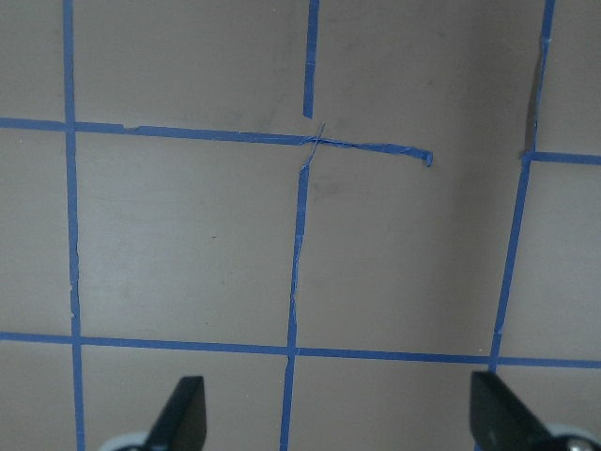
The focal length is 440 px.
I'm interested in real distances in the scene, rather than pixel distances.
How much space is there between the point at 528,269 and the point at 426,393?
0.186m

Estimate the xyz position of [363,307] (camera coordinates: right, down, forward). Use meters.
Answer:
(0.071, 0.092, 0.496)

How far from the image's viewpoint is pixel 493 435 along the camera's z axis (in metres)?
0.128

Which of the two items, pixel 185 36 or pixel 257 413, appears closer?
pixel 185 36

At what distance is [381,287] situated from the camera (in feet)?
1.613

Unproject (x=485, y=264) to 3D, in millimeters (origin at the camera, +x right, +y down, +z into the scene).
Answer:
(207, 42, 489)

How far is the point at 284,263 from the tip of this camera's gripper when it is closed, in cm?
32.5

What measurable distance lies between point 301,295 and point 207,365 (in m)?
0.138

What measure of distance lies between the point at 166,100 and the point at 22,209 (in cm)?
19.7

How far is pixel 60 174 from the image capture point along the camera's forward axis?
459 mm

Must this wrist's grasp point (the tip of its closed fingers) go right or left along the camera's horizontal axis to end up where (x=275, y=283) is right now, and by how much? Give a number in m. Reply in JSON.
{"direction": "left", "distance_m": 0.041}

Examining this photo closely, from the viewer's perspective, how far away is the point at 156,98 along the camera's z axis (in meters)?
0.446

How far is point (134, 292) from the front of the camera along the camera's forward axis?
1.596ft

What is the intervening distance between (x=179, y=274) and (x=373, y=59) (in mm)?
308

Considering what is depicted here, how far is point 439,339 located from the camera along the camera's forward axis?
19.91 inches

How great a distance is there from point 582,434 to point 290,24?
589mm

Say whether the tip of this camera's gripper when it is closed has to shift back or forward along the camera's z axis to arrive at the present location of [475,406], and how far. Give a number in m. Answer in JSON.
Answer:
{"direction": "back", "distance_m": 0.020}

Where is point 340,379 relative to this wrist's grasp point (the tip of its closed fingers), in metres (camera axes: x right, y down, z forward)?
(0.033, 0.121, 0.352)

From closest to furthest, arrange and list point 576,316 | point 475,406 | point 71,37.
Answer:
1. point 475,406
2. point 71,37
3. point 576,316

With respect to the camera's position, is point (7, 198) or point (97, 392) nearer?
point (7, 198)

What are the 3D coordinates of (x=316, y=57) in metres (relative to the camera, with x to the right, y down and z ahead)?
(0.015, -0.171, 0.442)

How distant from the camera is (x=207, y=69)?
0.441 m

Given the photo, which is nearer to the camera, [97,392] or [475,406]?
[475,406]

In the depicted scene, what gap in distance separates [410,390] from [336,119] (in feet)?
1.069

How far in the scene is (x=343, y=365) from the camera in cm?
50.9

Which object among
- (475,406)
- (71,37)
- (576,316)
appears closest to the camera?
(475,406)

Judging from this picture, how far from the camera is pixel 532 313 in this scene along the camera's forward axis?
502 millimetres
